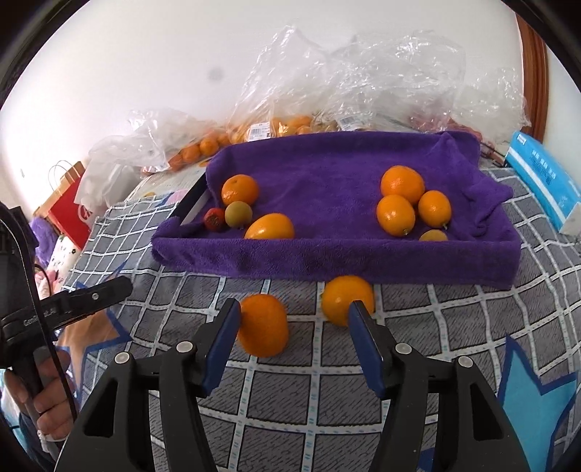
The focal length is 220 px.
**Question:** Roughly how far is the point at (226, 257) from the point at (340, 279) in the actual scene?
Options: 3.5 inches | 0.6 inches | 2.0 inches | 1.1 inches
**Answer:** 3.5 inches

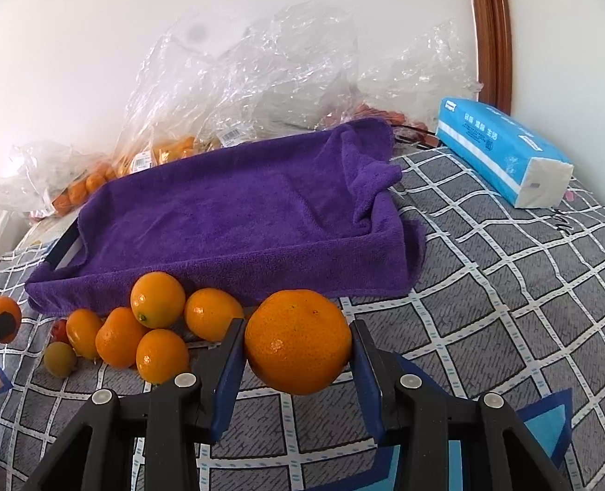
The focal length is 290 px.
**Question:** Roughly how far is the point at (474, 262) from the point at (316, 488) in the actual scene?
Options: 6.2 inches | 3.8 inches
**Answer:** 6.2 inches

